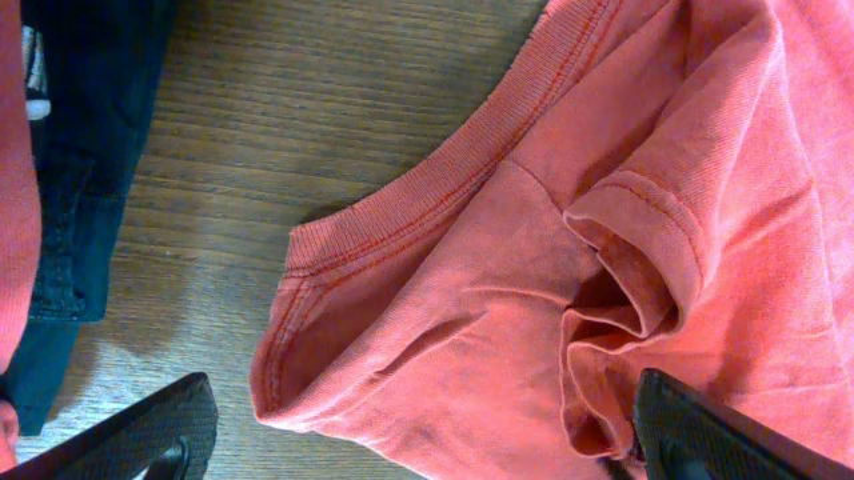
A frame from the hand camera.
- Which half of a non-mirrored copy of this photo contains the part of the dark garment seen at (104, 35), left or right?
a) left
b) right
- a
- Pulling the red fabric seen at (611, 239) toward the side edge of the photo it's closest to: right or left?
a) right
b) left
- a
